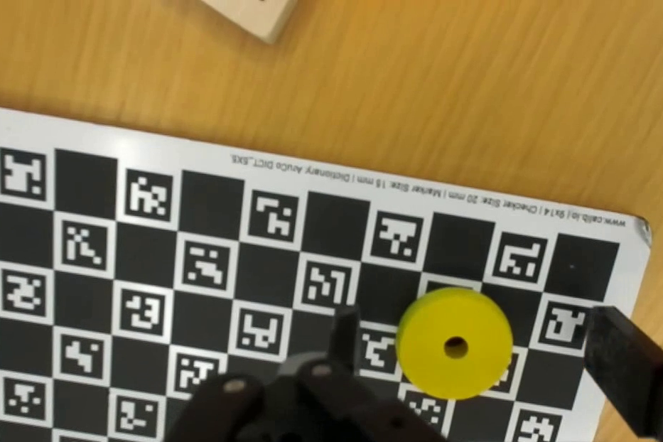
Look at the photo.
Horizontal centring requires the yellow circle at (454, 336) to move toward the left.
direction to move the checkered board at (145, 260) to reach the yellow circle at (454, 336), left or right: right
The answer for where the yellow circle at (454, 336) is vertically in the image relative to the checkered board at (145, 260) is down.
